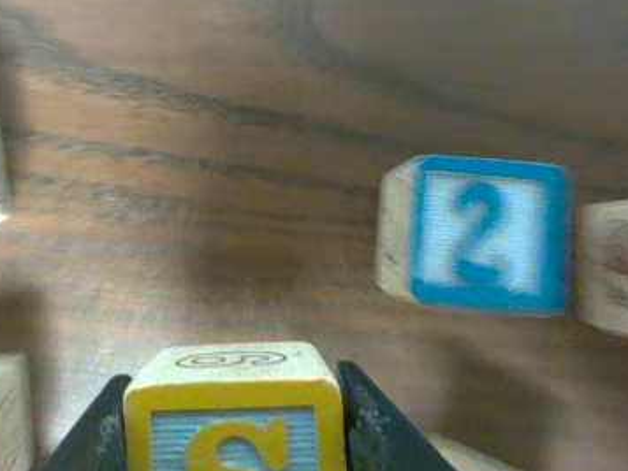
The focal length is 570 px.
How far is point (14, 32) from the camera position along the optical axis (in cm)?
14.2

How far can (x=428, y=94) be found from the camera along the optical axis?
154mm

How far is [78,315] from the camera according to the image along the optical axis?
5.57 inches

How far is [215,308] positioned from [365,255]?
4.1cm

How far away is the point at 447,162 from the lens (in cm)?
12.2

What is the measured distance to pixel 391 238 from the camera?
0.135 m

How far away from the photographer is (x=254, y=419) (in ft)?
0.257

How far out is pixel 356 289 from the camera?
0.492 feet

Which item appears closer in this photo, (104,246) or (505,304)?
(505,304)

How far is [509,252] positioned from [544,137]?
1.93 inches

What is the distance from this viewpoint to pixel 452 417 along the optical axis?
152 millimetres

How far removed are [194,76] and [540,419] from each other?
124mm

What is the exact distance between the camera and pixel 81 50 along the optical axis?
0.144 meters

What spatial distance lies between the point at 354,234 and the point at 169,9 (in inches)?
3.05

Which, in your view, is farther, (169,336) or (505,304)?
(169,336)

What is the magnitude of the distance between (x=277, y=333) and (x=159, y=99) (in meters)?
0.069

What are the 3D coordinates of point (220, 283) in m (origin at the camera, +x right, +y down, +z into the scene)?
(-0.024, 0.012, 0.146)

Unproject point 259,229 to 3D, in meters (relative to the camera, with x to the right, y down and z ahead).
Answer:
(-0.014, -0.002, 0.148)

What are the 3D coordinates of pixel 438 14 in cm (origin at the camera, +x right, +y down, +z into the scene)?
(3.2, -5.8, 15.5)

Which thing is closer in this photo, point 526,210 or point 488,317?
point 526,210

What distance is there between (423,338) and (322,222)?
0.039 m
